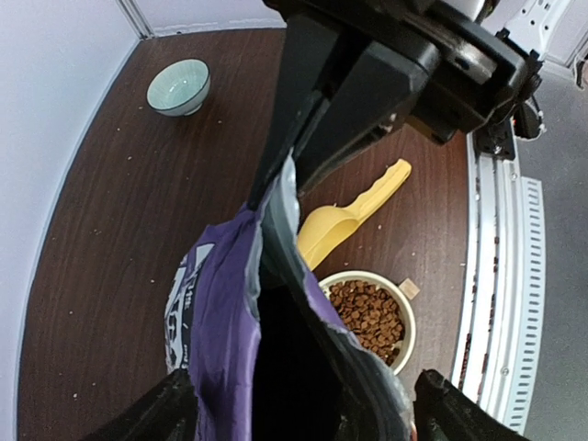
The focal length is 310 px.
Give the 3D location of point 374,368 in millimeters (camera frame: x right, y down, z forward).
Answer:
(18, 35, 71)

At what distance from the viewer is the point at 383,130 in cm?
11.4

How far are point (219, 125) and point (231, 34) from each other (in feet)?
0.802

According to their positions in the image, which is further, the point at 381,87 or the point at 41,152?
the point at 41,152

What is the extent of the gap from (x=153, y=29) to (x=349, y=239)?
71.2 cm

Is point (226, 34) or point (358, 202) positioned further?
point (226, 34)

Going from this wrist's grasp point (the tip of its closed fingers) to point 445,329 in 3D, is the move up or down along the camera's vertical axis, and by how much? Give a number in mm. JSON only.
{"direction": "down", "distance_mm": 69}

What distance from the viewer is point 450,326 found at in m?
0.339

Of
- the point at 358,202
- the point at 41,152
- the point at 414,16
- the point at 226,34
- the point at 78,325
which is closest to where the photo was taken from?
the point at 414,16

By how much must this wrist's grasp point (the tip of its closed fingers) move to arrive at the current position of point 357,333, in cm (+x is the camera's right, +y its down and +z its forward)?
(5.7, 5.5, 21.3)

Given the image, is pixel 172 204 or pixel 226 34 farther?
pixel 226 34

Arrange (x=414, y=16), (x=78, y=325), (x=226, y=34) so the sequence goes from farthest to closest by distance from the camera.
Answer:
(x=226, y=34)
(x=78, y=325)
(x=414, y=16)

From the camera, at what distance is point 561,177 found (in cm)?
37.0

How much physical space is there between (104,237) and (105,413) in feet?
0.916

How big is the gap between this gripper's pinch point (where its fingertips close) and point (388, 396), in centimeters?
3.4

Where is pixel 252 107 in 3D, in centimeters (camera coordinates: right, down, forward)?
(-8.1, -19.7, 46.7)

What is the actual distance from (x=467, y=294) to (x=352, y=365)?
33.8cm

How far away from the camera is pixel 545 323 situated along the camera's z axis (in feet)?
1.036

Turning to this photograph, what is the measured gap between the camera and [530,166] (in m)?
0.383

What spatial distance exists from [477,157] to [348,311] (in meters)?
0.296

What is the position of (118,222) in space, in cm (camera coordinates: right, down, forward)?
(-29.1, -1.1, 43.2)

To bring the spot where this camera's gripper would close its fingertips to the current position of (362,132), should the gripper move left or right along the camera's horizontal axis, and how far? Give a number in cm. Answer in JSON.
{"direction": "right", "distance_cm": 1.8}

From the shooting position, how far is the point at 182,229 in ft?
1.363

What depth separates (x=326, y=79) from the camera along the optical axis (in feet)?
0.326

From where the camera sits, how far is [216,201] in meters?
0.421

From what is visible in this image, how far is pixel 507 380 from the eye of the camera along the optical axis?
0.303 m

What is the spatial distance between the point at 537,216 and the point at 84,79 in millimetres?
867
